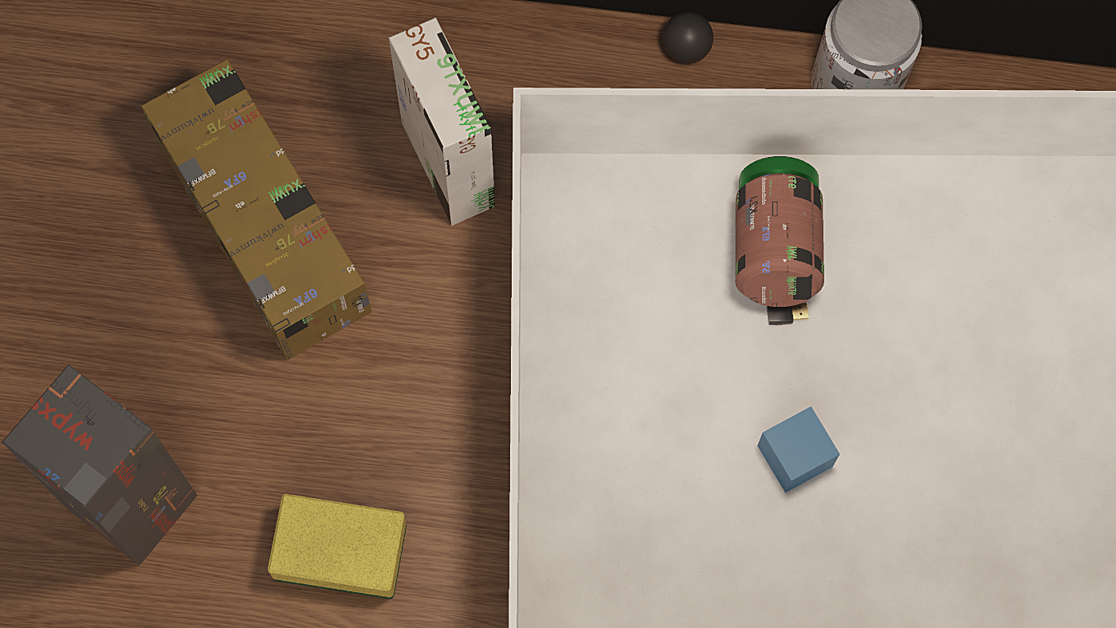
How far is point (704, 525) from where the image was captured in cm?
162.2

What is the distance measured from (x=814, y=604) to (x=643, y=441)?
6.75 inches

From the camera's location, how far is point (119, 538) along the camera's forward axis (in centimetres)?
152.6

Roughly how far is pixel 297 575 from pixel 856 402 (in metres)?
0.430

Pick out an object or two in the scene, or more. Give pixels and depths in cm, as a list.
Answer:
- ball [687, 37]: 169.6 cm
- box [102, 464]: 142.3 cm

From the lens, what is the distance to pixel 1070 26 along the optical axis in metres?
1.858

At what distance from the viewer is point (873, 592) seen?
160.8cm

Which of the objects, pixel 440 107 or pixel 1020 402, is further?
pixel 1020 402

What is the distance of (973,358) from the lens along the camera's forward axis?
5.448 feet

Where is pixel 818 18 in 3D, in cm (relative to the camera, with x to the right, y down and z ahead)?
(22.3, -25.3, 190.2)

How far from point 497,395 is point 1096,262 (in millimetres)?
466

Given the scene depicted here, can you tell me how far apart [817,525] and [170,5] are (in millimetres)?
645

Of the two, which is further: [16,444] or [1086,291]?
[1086,291]

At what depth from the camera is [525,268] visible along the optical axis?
5.505 ft

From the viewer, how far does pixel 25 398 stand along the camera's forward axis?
1.648 m

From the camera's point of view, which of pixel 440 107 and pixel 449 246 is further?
pixel 449 246

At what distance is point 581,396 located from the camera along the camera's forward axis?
1649mm

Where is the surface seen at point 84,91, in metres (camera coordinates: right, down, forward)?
(-0.367, -0.173, 1.720)
